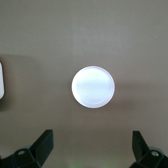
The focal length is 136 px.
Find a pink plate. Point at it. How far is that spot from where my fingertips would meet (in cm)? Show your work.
Where the fingertips would meet: at (94, 133), depth ≈ 16.4 cm
Pink plate: at (93, 87), depth ≈ 60.3 cm
Forward = object depth - fingertip depth = 60.3 - 16.4 = 43.9 cm
Right of the fingertips ≈ -3.3 cm
Down from the fingertips ≈ -5.0 cm
Total distance = sqrt(forward^2 + right^2 + down^2) = sqrt(43.9^2 + (-3.3)^2 + (-5.0)^2) = 44.3 cm
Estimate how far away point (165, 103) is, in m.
0.622
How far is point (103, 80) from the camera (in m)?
0.598
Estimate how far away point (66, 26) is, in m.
0.557
